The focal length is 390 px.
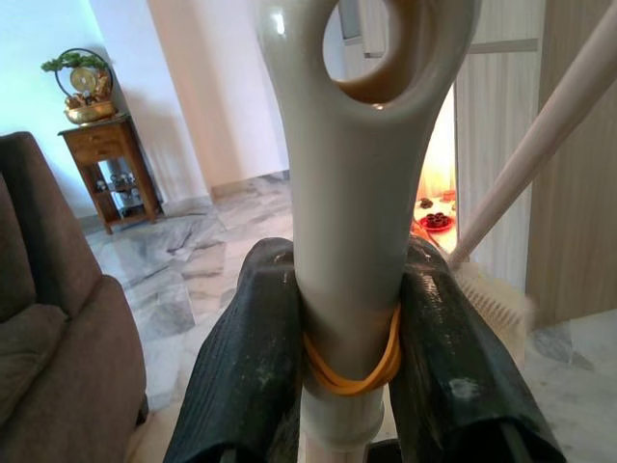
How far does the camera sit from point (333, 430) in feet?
0.299

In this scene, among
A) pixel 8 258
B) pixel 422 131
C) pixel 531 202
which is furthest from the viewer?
pixel 531 202

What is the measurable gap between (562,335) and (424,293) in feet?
4.035

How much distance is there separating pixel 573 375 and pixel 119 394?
106.3 centimetres

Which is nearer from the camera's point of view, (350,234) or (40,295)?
(350,234)

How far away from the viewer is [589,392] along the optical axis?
35.35 inches

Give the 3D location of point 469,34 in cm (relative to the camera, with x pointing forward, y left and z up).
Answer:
(6.2, -2.5, 3.1)

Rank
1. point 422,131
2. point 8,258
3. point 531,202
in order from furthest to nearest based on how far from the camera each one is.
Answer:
point 531,202, point 8,258, point 422,131

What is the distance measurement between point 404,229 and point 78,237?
3.211 feet

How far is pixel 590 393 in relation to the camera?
2.936ft

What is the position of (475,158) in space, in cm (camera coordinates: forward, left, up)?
(117.6, -49.3, 21.8)

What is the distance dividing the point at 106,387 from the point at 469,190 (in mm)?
1129

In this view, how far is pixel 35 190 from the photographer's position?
80.2 centimetres

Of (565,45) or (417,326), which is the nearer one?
(417,326)

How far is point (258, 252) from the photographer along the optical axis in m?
0.082

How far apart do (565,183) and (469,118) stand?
36.3 centimetres

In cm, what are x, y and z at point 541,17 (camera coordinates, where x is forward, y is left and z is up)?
(80.2, -47.2, 43.9)

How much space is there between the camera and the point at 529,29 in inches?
33.06

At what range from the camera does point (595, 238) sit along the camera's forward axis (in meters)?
0.998

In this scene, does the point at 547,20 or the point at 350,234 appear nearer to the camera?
the point at 350,234

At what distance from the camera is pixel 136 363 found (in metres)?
0.970

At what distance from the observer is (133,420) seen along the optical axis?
3.036 feet
